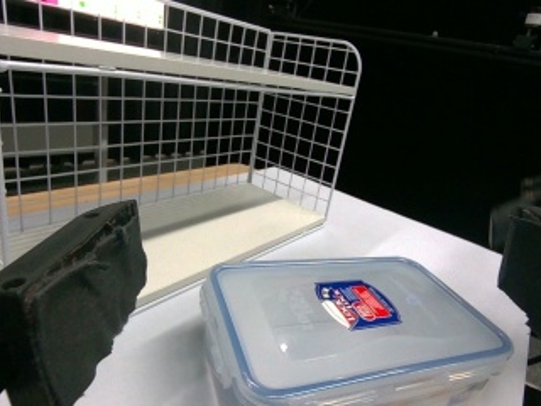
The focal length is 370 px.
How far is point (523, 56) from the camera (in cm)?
103.5
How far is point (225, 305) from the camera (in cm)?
23.1
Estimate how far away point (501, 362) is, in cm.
23.7
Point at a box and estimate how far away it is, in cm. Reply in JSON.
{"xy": [338, 332], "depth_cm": 22.3}
